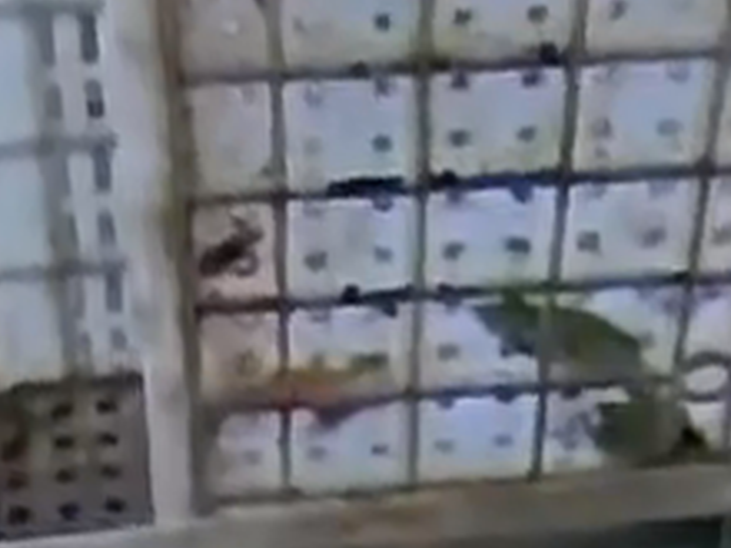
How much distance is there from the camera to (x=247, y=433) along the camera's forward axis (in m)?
0.650

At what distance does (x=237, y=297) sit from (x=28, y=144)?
26.4cm

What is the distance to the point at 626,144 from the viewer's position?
1.935ft

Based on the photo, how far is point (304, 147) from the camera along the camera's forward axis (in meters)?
0.576

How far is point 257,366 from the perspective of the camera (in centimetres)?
63.4

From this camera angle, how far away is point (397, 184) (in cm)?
58.6

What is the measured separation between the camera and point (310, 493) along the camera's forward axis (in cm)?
66.8

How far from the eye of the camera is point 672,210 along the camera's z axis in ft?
1.975

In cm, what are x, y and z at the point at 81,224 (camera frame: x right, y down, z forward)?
(-11.5, -2.0, 87.9)

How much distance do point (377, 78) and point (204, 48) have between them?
0.149 ft

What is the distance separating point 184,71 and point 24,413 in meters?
0.401

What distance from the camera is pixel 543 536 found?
0.615 metres

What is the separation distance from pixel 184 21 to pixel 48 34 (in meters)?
0.290

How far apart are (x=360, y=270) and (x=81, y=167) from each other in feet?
0.900

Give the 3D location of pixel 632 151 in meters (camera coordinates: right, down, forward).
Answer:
(0.072, -0.033, 0.591)

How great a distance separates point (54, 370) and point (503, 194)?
38.1 cm

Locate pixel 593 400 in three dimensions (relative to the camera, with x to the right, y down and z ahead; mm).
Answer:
(68, 38, 656)

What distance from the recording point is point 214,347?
628mm
